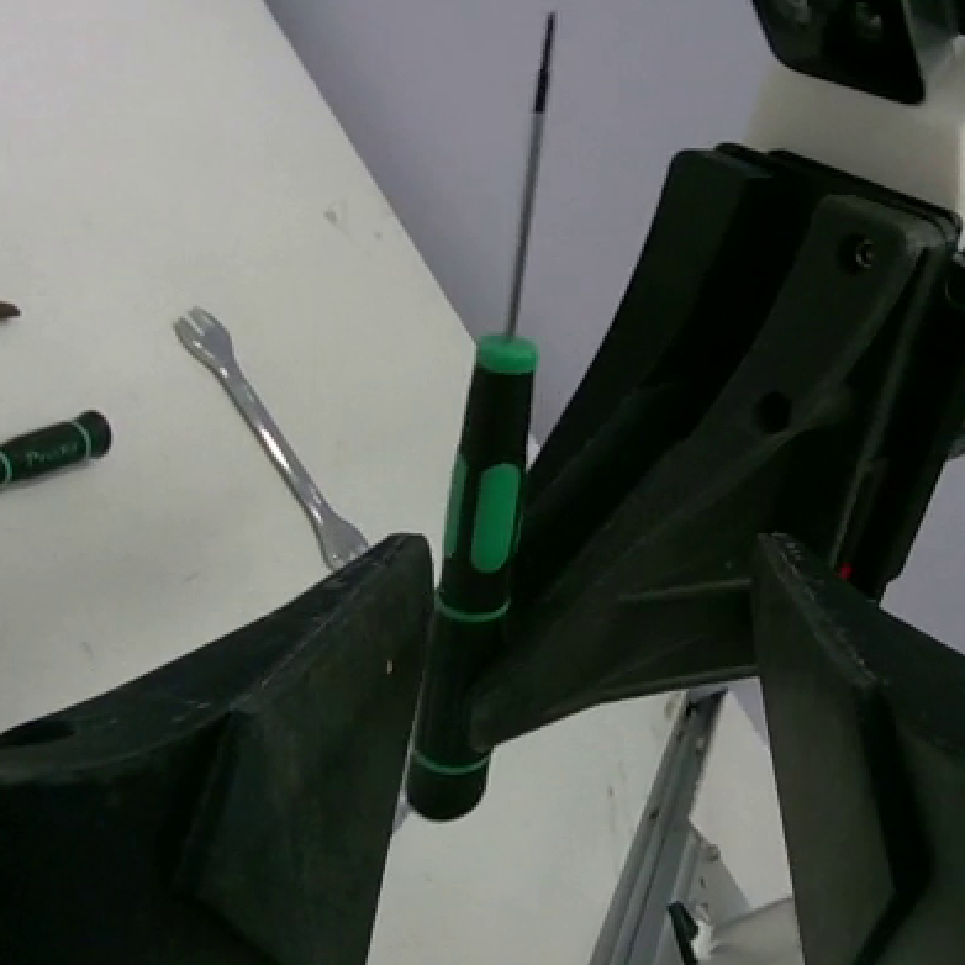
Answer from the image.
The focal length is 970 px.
**Question:** Is it accurate to tell a viewer of this photo that the long silver wrench at (x=206, y=336) sits on the left side of the screwdriver at (x=447, y=773)?
**Answer:** Yes.

**Question:** Quick one: tapping the screwdriver at (x=447, y=773) to move it farther from the long silver wrench at (x=206, y=336). right or left side, as seen in the image?
**Answer:** Left.

**Question:** If this photo were flipped upside down, would the long silver wrench at (x=206, y=336) appear below the screwdriver at (x=447, y=773)?
**Answer:** Yes.

